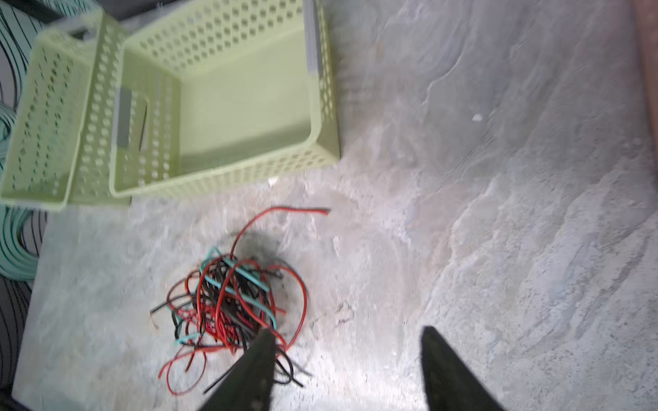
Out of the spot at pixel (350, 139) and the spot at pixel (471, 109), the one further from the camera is the spot at pixel (350, 139).
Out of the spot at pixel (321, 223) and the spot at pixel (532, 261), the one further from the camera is the spot at pixel (321, 223).
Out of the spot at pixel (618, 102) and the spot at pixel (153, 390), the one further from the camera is the spot at pixel (153, 390).
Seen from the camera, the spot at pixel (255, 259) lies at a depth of 33 cm.
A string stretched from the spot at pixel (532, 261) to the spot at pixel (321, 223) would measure 21 cm.
